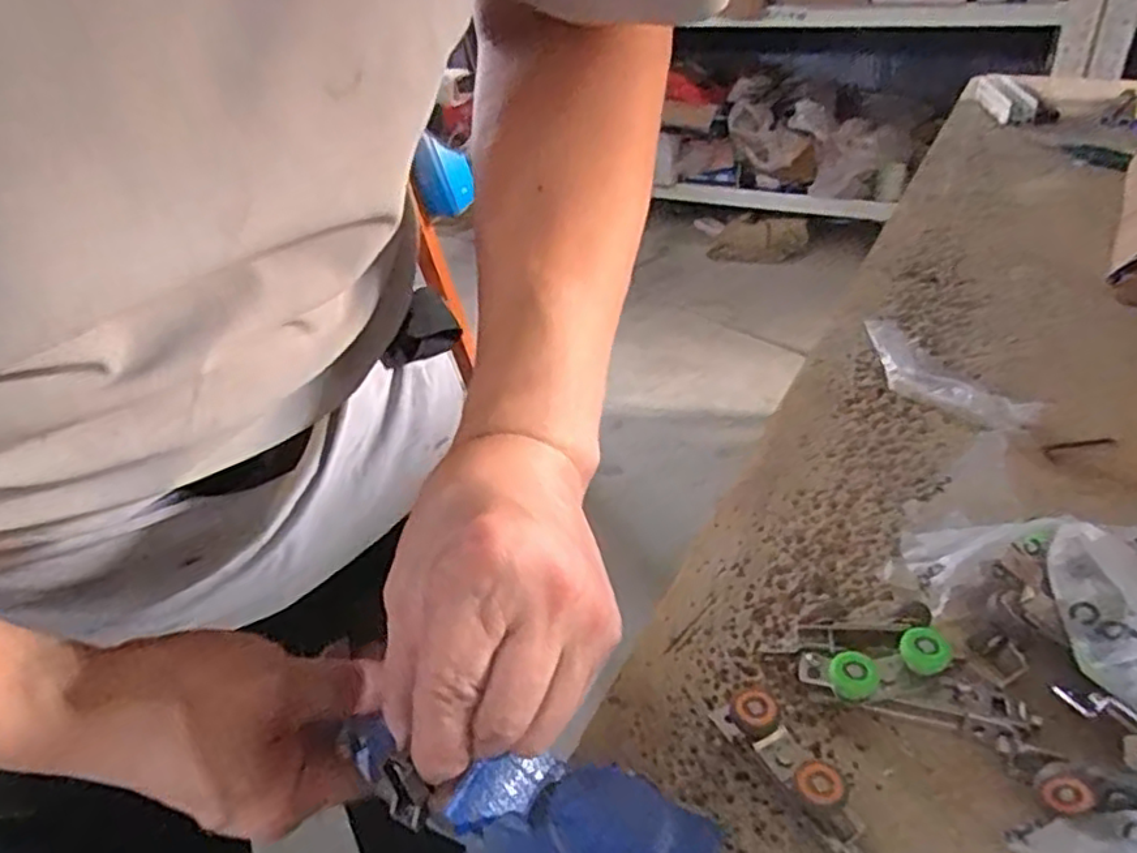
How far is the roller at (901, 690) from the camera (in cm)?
38.0
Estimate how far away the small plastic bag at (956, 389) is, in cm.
60.8
